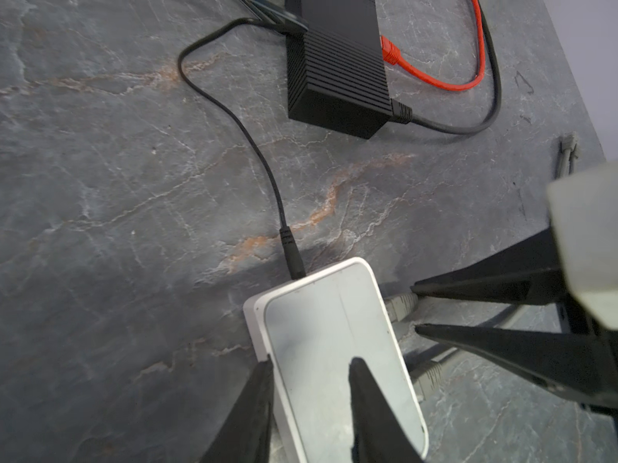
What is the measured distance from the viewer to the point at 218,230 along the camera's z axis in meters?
0.137

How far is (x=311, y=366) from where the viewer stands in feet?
0.393

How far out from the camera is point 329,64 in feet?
0.530

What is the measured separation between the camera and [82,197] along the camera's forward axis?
0.372 ft

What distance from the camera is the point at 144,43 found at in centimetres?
14.0

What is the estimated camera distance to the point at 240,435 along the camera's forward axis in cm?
6.2

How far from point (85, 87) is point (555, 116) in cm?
56.2

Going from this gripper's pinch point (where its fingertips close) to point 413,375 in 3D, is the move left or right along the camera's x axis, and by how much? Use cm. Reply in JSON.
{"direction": "right", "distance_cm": 6.7}

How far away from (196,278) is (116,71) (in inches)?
4.21

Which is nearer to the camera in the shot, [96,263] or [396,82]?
[96,263]

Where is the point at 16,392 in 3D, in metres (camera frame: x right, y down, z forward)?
(-0.105, 0.054, 0.093)

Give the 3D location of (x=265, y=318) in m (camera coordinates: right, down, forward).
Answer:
(-0.019, 0.036, 0.116)

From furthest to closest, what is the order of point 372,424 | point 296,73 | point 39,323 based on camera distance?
point 296,73 > point 39,323 > point 372,424

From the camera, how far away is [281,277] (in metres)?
0.147

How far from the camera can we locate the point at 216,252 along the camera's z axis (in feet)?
0.439

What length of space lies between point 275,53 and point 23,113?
13.9 cm

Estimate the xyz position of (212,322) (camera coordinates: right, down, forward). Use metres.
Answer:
(-0.047, 0.041, 0.126)

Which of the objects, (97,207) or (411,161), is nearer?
(97,207)

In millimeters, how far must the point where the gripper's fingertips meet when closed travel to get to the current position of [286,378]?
23

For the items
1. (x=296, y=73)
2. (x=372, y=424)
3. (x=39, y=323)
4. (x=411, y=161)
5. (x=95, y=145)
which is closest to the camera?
(x=372, y=424)

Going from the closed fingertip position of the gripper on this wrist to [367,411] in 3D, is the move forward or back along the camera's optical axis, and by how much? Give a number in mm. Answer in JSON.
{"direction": "back", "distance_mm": 25}

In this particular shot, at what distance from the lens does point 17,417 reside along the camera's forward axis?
0.302 ft

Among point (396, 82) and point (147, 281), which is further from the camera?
point (396, 82)

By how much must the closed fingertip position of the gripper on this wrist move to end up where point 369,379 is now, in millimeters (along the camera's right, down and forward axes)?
(20, -7, -13)

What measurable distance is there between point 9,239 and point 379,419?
14.5cm

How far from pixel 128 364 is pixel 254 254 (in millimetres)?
70

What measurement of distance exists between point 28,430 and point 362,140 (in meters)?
0.220
